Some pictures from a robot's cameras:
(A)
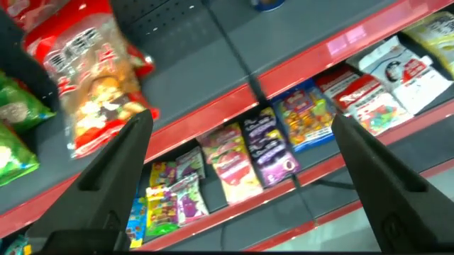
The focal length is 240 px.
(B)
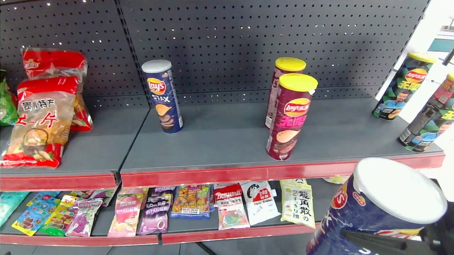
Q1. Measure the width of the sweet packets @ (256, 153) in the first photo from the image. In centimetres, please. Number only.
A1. 12.0

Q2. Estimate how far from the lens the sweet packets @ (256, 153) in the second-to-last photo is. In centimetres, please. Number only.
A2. 73.9

